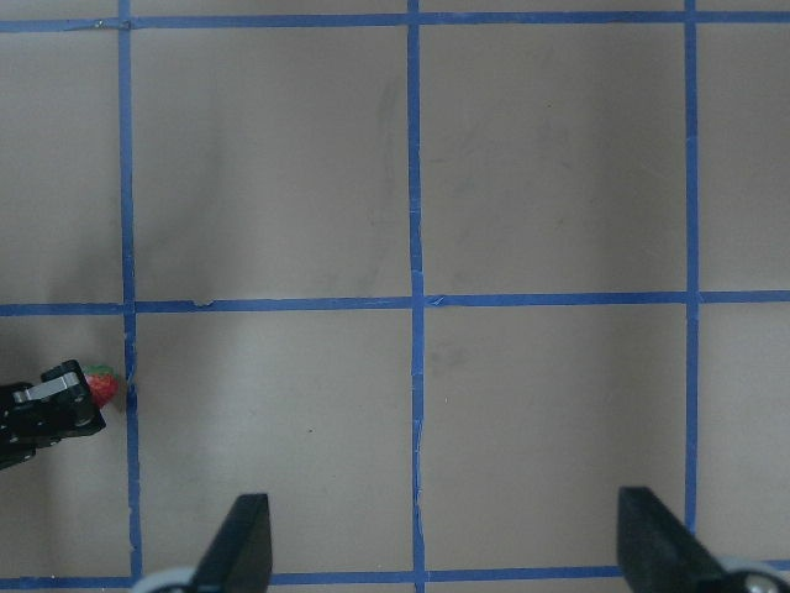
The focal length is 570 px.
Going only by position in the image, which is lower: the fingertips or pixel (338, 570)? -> pixel (338, 570)
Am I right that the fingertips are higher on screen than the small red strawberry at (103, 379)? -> no
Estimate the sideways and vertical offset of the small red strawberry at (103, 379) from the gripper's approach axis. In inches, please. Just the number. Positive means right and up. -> -10.3, -1.7
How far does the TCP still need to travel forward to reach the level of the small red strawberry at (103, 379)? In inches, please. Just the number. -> 12.4
